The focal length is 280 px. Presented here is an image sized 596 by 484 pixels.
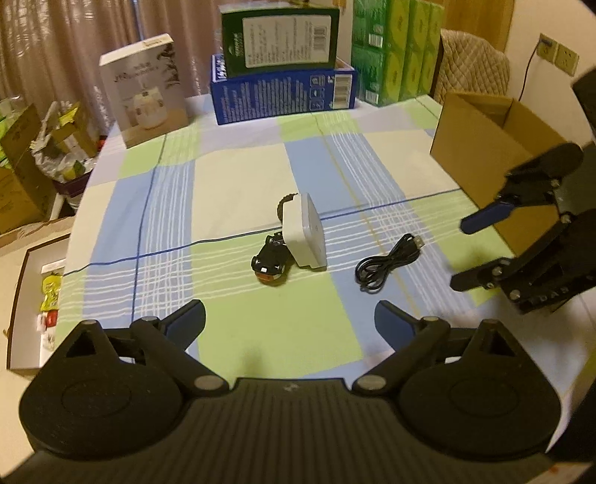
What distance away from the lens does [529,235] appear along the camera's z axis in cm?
26.4

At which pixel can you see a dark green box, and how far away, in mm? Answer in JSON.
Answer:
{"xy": [279, 38], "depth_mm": 383}

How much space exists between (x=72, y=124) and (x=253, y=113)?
729mm

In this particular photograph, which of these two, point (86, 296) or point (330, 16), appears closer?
point (86, 296)

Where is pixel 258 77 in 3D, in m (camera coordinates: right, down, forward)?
(-0.057, -0.280, 0.432)

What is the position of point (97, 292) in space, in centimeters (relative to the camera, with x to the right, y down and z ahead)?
(-23.1, 6.7, 26.9)

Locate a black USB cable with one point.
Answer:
[387, 261]

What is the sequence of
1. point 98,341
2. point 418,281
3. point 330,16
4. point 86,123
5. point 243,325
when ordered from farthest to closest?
1. point 86,123
2. point 330,16
3. point 418,281
4. point 243,325
5. point 98,341

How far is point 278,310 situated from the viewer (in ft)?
0.87

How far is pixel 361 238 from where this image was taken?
1.059ft

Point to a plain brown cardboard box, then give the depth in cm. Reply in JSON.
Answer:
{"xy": [485, 146], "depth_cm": 30.2}

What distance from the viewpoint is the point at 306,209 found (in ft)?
0.89

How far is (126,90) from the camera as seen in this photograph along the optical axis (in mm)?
370

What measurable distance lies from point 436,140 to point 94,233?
0.55m

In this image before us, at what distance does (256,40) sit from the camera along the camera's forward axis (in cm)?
37.8

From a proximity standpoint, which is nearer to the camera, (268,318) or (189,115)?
(268,318)

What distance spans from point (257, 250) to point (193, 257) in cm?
7.6

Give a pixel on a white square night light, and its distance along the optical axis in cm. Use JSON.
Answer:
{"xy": [303, 235], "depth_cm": 25.4}

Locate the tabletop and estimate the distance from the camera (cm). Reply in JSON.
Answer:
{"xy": [243, 179], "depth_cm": 38.7}

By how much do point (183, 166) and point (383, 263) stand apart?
0.33m

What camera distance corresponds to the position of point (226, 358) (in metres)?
0.23

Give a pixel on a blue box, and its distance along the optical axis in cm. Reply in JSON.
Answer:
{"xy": [283, 91], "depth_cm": 46.4}

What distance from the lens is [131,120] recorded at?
416 mm
